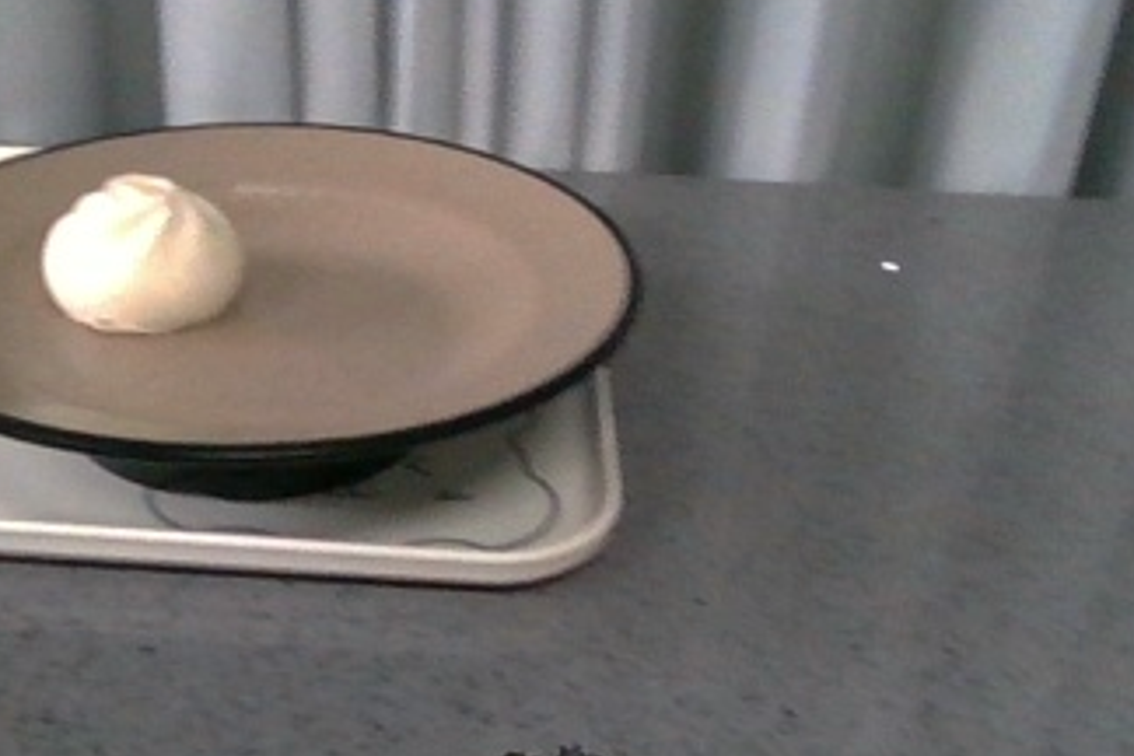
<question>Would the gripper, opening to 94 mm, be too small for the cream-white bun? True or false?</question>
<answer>False.</answer>
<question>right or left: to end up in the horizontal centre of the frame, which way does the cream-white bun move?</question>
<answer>Right.</answer>
